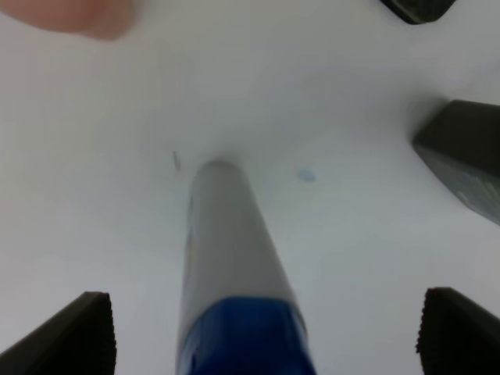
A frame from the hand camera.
> How far does the hand need to go straight ahead to be even with the bottle at pixel (96, 19), in centimeters? Roughly is fine.
14 cm
> The bottle at pixel (96, 19) on the left side of the tool? (yes/no)
yes
> In the wrist image, what vertical offset does the bottle at pixel (96, 19) have from the end effector's pointing axis, in centimeters? Roughly is fine.
up: 6 cm
